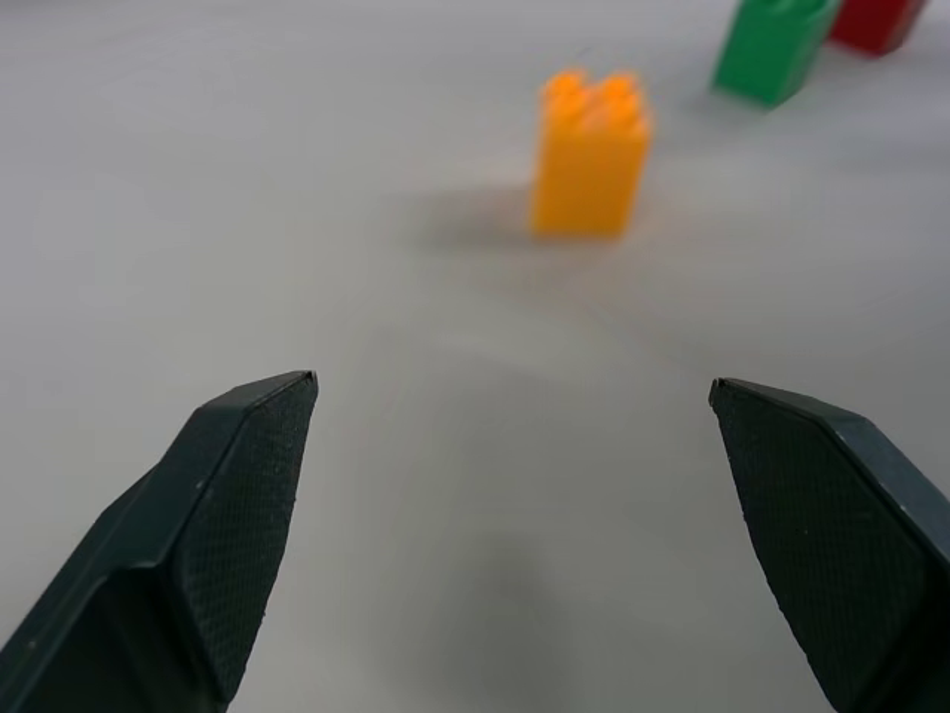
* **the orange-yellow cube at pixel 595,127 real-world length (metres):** 0.049
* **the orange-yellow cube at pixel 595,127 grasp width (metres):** 0.032
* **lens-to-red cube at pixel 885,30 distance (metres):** 0.278
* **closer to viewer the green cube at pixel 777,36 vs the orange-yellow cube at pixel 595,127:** orange-yellow cube
